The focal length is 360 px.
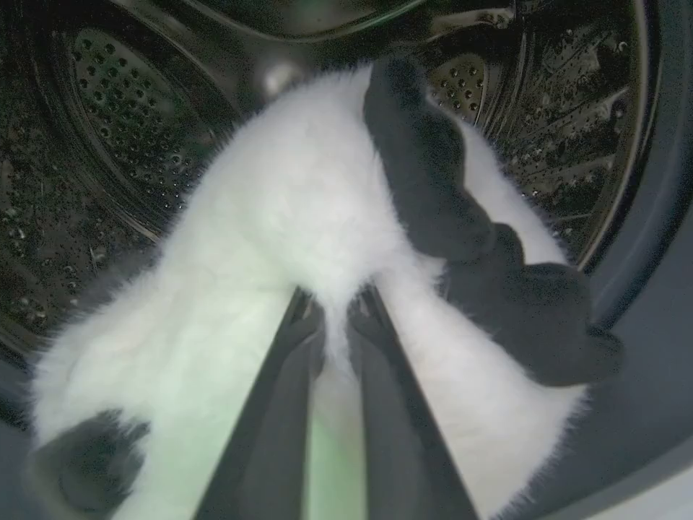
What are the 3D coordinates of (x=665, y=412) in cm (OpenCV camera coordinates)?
(12.4, 6.0, 13.4)

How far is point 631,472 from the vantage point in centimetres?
14.0

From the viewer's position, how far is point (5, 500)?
5.24 inches

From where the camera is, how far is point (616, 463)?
145mm

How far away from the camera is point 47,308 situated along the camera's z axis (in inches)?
7.37

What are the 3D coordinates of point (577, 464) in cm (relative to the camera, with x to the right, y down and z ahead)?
(10.3, 9.2, 15.6)

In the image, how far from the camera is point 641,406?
0.142 metres

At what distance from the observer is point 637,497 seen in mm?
139

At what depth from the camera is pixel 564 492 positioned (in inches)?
6.17

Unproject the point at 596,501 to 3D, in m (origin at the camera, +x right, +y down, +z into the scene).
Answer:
(0.107, 0.103, 0.147)

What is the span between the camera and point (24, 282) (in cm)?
18.0

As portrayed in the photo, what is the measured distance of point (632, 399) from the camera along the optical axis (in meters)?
0.145
